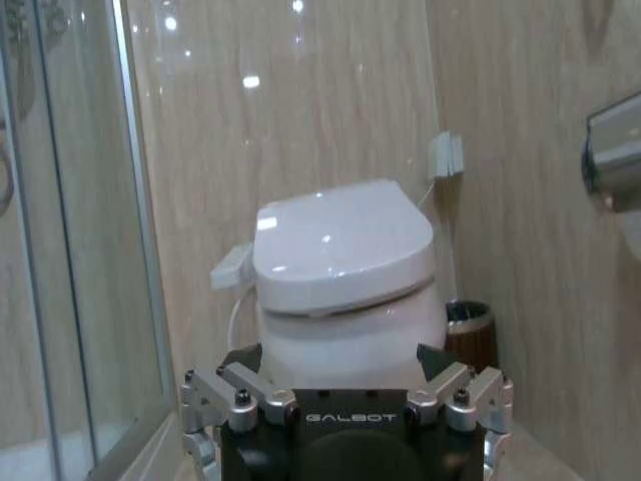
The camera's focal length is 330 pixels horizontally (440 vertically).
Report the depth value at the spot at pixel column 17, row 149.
69.3 cm.
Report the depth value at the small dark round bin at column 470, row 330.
92.5 cm.
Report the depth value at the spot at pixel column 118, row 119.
112.0 cm.
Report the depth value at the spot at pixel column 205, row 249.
115.0 cm.
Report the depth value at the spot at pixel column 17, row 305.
108.0 cm.
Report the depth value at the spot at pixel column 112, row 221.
111.6 cm.
